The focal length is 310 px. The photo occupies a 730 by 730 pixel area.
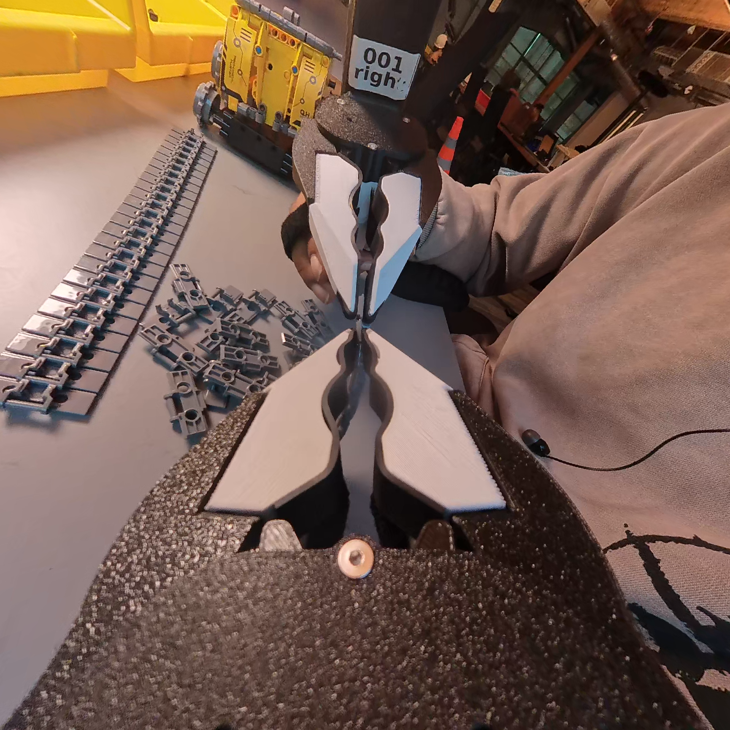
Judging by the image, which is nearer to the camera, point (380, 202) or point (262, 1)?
point (380, 202)

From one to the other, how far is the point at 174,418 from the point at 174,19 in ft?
1.794

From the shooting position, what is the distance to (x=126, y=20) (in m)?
0.245

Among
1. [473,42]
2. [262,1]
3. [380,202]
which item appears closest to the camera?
[380,202]

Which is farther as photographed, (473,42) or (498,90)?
(498,90)

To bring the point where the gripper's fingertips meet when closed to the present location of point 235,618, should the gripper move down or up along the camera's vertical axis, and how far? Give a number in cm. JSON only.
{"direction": "down", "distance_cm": 5.2}

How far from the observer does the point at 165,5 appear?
1.264 ft

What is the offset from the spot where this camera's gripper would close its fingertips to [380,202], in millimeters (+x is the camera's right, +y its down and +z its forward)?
(9, -80, 25)

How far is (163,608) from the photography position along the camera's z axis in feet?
0.151

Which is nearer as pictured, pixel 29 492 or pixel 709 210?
pixel 29 492

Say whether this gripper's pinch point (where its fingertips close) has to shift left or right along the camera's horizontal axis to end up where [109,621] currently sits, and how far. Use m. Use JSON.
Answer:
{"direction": "left", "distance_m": 0.040}

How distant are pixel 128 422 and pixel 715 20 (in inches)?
253.69

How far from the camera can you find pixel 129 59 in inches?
10.15

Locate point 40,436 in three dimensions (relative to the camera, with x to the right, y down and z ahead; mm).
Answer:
(-136, 30, 128)

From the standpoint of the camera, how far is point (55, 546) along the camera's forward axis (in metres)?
0.114

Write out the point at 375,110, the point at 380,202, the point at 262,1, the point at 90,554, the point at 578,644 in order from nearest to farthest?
1. the point at 578,644
2. the point at 90,554
3. the point at 380,202
4. the point at 375,110
5. the point at 262,1

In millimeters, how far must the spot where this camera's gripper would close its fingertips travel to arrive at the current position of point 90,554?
141

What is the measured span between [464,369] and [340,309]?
15.5 cm

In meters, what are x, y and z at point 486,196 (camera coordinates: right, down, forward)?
(0.146, -0.203, 0.369)

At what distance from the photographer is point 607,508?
0.192 meters

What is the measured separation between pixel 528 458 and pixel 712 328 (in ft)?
0.664

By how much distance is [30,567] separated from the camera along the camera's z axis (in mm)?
108

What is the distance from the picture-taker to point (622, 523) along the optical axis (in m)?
0.184

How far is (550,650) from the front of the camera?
4.2cm

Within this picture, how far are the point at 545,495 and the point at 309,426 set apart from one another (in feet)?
0.190

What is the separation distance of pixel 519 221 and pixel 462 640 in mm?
397

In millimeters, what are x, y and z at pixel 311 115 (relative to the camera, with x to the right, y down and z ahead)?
(-52, -244, 300)
